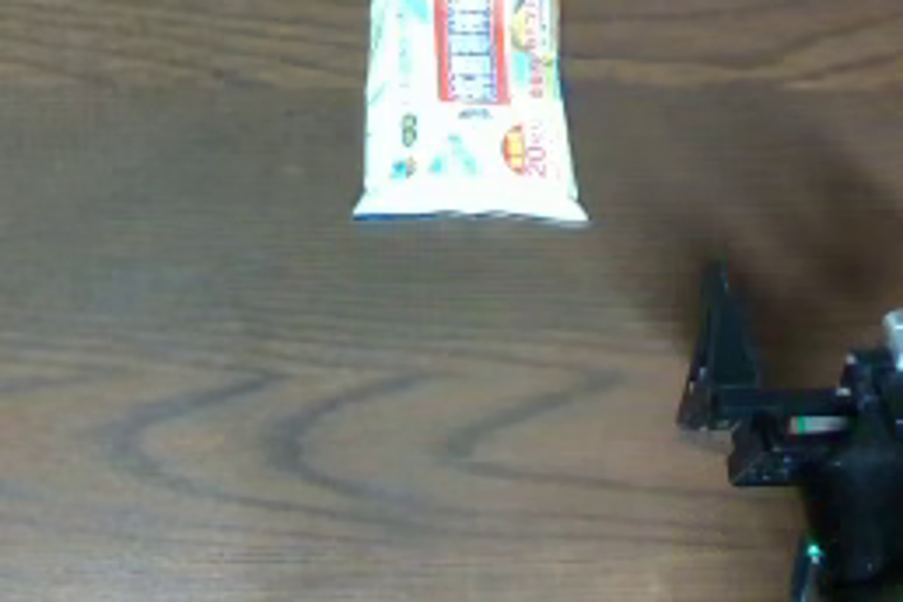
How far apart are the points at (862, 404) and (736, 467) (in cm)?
6.8
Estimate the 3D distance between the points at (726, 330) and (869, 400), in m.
0.067
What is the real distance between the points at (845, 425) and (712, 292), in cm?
9.1
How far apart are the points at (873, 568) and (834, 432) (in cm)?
5.9
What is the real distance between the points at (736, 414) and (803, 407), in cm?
3.0
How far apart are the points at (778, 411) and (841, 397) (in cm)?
2.9
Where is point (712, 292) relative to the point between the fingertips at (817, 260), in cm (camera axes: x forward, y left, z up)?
-0.8, 5.3, -1.4
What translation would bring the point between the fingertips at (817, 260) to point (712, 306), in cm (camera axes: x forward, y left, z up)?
-0.4, 5.1, -2.1
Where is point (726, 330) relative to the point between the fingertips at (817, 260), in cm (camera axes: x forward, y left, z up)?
-3.9, 5.6, -3.0
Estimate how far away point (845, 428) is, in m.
0.692
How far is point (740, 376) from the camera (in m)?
0.704
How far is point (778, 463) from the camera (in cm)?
71.6
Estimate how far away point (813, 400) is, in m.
0.698
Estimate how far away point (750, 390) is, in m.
0.701
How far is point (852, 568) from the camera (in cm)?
68.0
